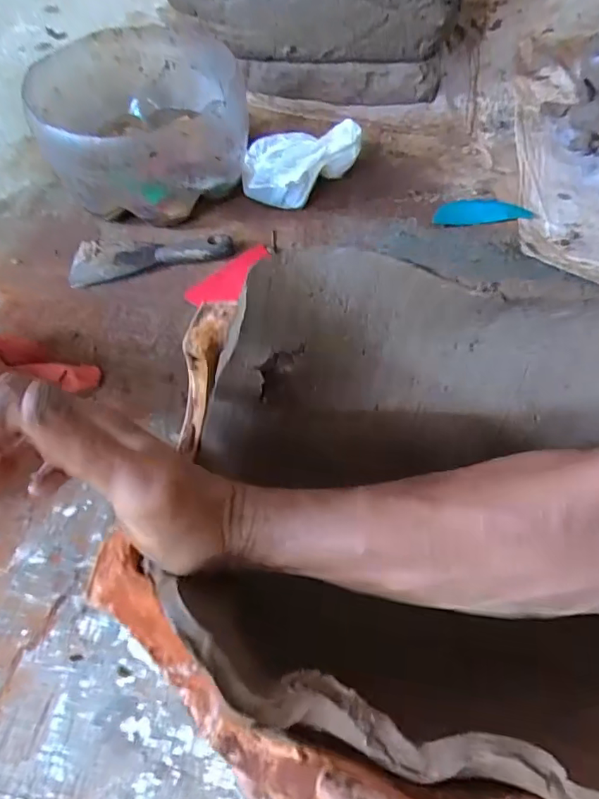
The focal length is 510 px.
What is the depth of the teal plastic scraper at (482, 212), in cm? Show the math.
Endpoints: (432, 221), (530, 211)
True size ≈ 12.0 cm
Apparent size = √((530 - 432)² + (221 - 211)²) = 99 px
Depth = focal length · true size / apparent size = 510 · 12.0 / 99 = 61.8 cm
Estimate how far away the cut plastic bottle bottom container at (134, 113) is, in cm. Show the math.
Endpoints: (28, 124), (249, 124)
True size ≈ 26.9 cm
Apparent size = 249 - 28 = 221 px
Depth = focal length · true size / apparent size = 510 · 26.9 / 221 = 62.1 cm
